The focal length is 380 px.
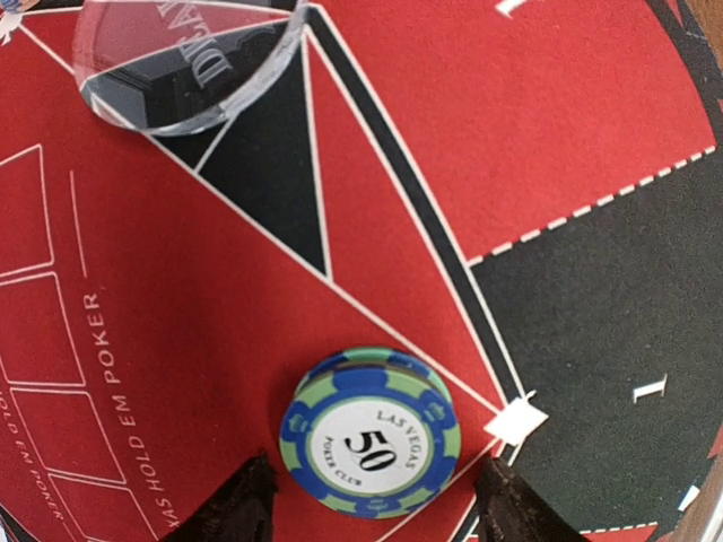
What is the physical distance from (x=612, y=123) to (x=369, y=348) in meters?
0.081

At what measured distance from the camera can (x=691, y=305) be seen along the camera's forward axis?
85 millimetres

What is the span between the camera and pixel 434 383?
8.4cm

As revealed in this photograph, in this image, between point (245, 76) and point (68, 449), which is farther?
point (68, 449)

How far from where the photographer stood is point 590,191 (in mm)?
79

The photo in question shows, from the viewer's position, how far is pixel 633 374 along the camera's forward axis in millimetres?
89

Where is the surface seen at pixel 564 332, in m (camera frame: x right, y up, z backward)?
(0.048, -0.013, -0.086)

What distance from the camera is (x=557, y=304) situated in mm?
85

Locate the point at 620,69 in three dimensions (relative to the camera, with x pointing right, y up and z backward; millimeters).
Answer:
(63, 54, -72)

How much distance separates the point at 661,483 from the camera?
99mm

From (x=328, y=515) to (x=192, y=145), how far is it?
106 mm

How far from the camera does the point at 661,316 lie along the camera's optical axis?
86mm

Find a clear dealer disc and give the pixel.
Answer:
[188,62]

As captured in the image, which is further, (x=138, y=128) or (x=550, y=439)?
(x=550, y=439)

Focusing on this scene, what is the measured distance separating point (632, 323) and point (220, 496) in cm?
11.0

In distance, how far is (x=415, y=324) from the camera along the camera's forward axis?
85 mm

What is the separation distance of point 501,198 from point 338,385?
53 millimetres
